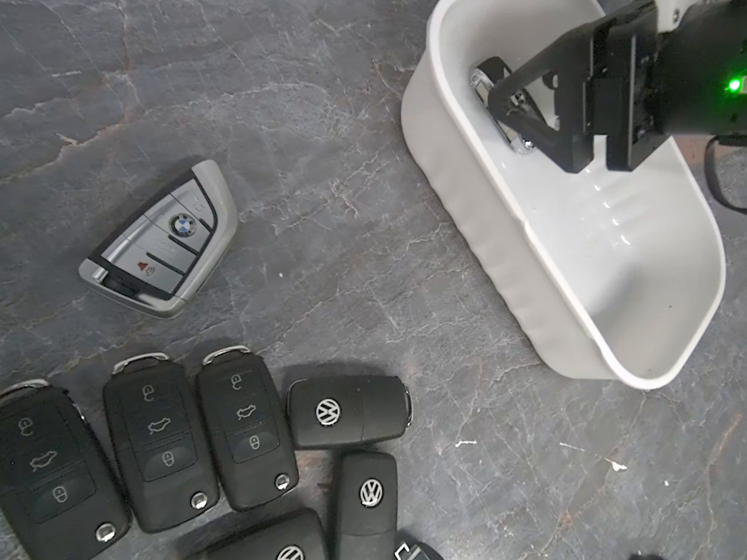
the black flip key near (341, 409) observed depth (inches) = 8.8
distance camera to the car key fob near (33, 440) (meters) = 0.166
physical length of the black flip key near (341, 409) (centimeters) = 6.5
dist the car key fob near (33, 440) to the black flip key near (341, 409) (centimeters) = 12.0
